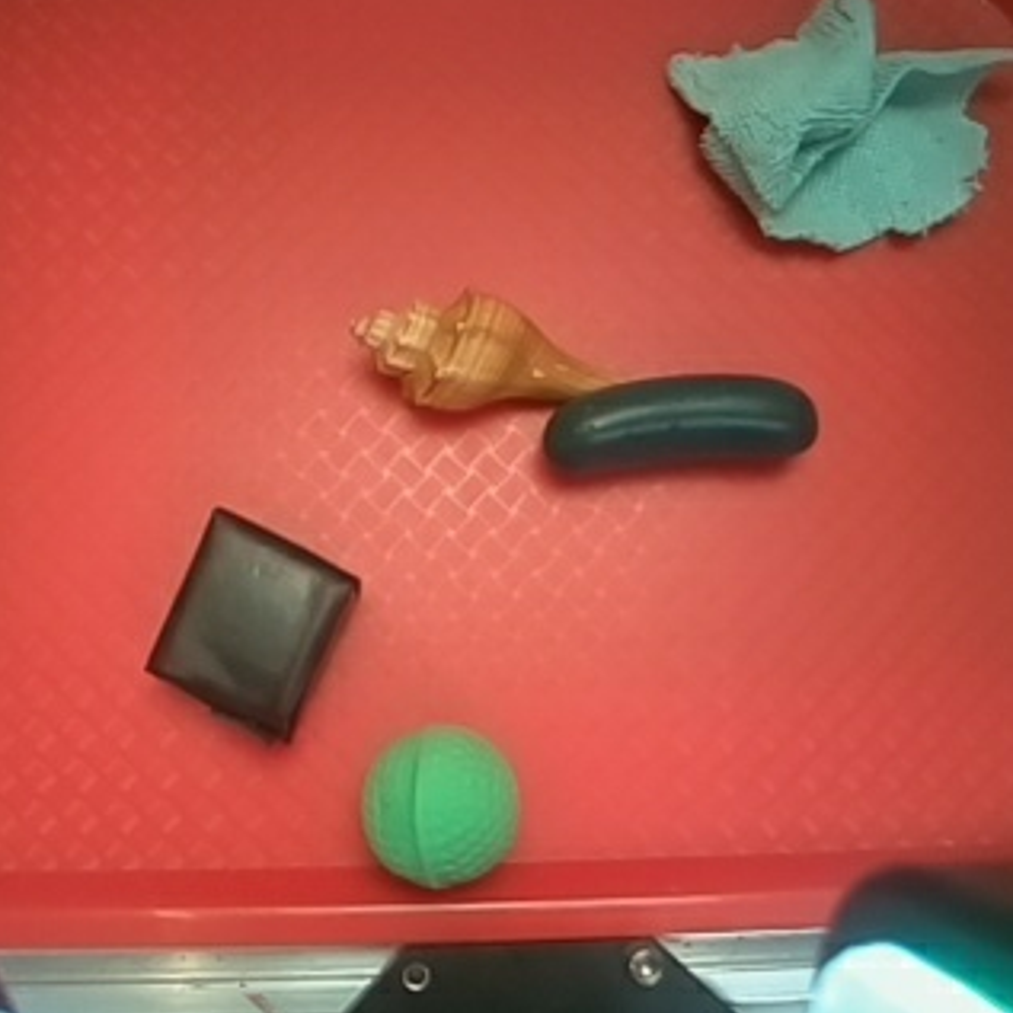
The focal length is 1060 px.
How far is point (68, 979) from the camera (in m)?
0.289
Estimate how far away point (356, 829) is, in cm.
29.2
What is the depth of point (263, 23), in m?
0.309
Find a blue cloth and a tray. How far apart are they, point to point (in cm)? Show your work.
Blue cloth: pixel (845, 129), depth ≈ 28.6 cm
Tray: pixel (49, 254), depth ≈ 30.3 cm
Gap in the image plane ≈ 22.9 cm
Depth gap = 30.3 - 28.6 = 1.7 cm
Total distance = √(gap in the image plane² + depth gap²) = √(22.9² + 1.7²) = 23.0 cm
